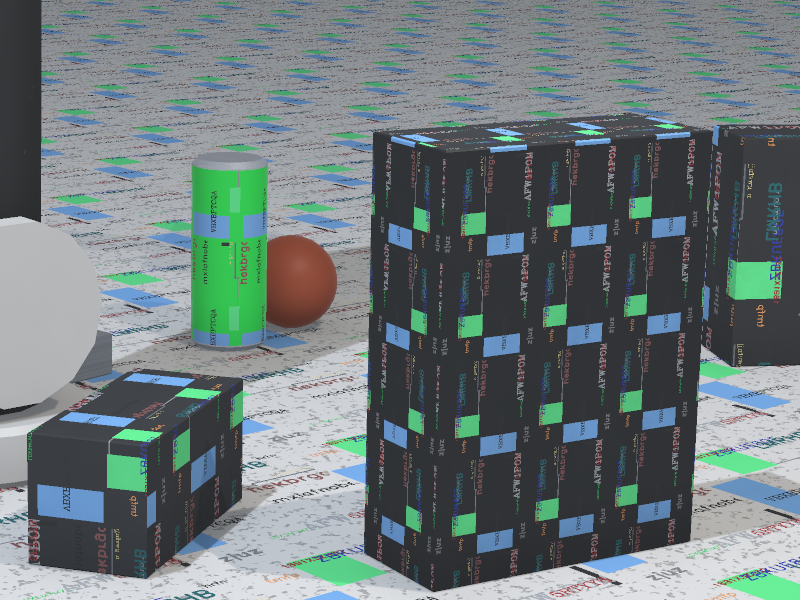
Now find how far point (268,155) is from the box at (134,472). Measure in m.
It comes to 1.31m.
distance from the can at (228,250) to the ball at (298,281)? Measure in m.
Looks like 0.08m.
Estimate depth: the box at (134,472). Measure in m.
About 1.15m.
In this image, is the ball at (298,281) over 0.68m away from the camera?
yes
